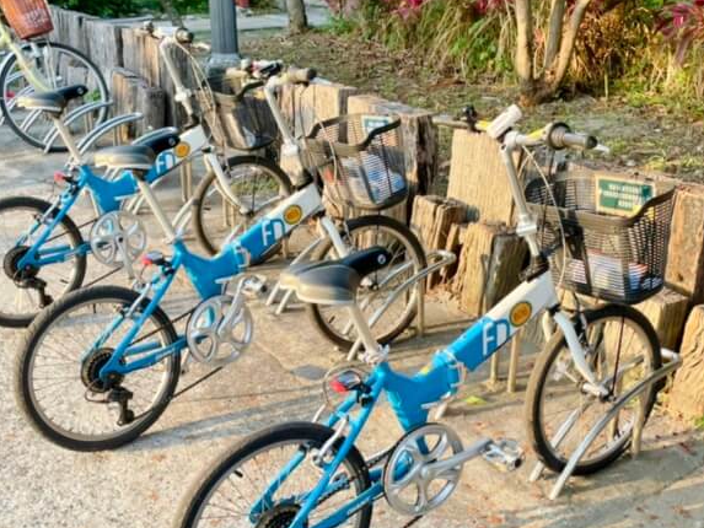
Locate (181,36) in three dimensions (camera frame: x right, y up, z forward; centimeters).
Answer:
(-77, 103, 429)

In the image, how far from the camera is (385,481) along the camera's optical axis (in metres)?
2.58

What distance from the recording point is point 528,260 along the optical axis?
4.17 m

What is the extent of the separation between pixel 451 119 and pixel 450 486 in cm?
129

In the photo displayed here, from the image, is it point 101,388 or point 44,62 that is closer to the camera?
point 101,388

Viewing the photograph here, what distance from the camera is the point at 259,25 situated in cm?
1241

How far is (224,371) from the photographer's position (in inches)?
153

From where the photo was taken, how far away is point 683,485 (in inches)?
124

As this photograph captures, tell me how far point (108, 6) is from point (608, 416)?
9.40 meters

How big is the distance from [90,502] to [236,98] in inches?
87.6

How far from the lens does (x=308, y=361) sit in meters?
3.97

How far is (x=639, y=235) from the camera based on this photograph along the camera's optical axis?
9.48 feet

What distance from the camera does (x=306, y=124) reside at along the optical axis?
5183mm

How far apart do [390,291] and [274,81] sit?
3.48ft

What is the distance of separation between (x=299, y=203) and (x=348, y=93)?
1.31m

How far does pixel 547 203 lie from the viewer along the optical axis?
9.91ft

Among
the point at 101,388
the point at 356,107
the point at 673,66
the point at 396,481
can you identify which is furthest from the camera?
the point at 673,66

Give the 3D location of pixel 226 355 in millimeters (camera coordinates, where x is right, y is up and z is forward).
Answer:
(-473, -347, 3508)

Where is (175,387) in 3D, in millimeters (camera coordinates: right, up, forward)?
(-654, -457, 3429)

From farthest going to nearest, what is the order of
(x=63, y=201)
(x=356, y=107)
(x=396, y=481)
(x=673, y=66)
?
(x=673, y=66), (x=356, y=107), (x=63, y=201), (x=396, y=481)

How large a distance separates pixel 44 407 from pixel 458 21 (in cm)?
589

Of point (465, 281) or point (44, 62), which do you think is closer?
point (465, 281)
